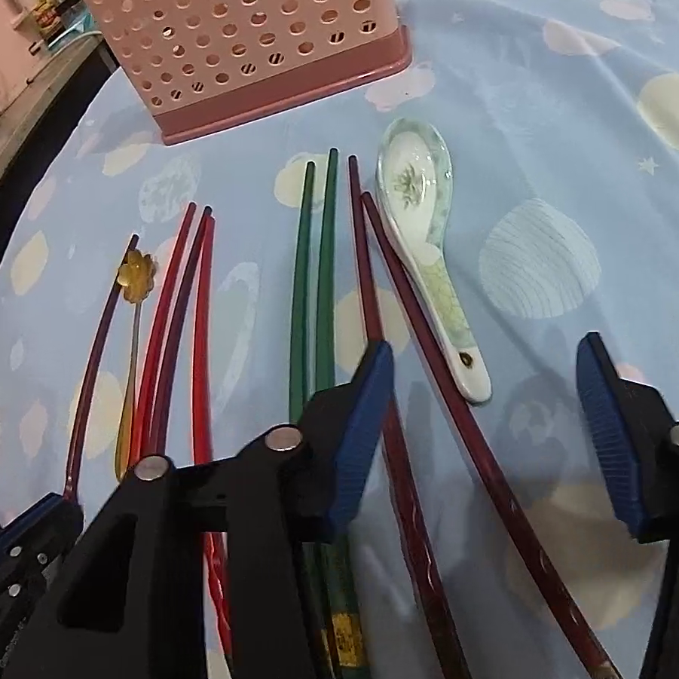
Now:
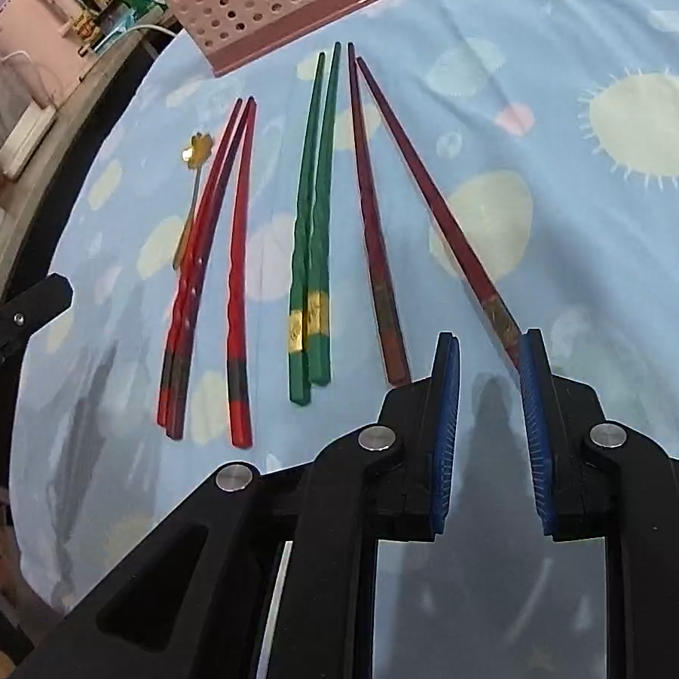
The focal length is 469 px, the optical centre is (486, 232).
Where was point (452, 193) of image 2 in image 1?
[529, 501]
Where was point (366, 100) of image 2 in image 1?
[380, 280]
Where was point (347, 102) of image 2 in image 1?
[353, 274]
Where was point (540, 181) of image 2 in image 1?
hidden
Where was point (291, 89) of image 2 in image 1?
[266, 216]
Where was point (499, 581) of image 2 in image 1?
out of view
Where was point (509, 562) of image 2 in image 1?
out of view
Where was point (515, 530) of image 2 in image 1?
out of view
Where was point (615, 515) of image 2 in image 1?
on the gripper
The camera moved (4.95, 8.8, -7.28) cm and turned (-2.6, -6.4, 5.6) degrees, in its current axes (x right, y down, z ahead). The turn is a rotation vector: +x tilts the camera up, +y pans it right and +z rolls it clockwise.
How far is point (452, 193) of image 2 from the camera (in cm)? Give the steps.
Match in image 1: (529, 501)
Lens distortion: too large to triangulate
Estimated depth ~ 19.4 cm
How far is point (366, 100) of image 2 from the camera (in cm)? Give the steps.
Match in image 1: (380, 280)
Lens distortion: too large to triangulate
Estimated depth ~ 25.2 cm
